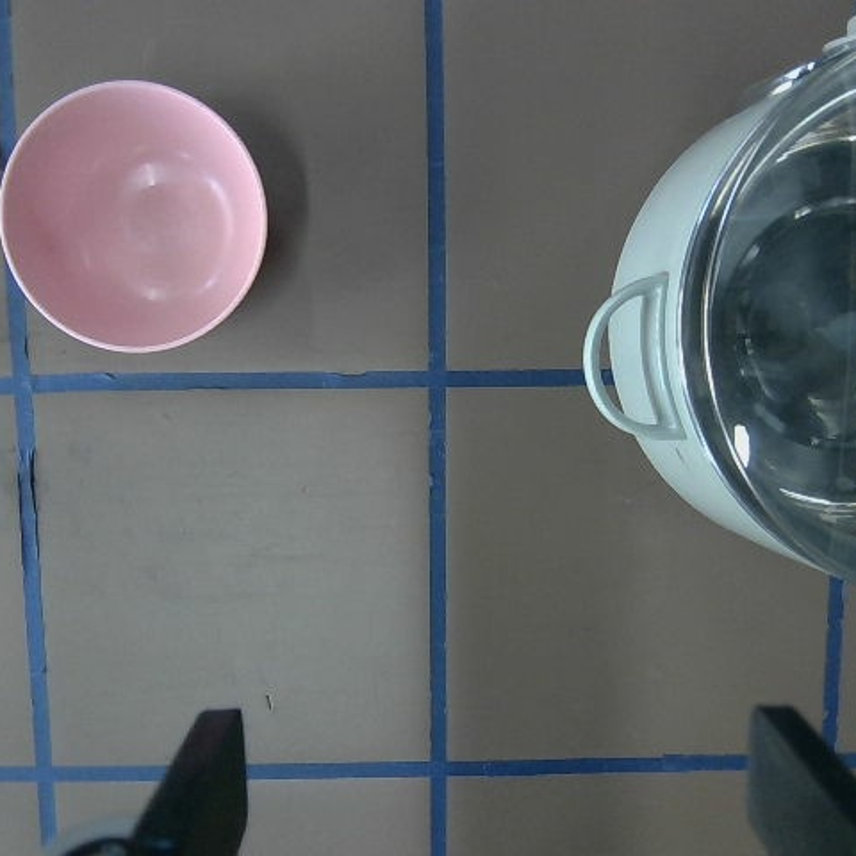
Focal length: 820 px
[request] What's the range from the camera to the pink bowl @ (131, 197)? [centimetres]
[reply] 45.9 cm.
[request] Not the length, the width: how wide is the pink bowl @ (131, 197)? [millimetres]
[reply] 134 mm.
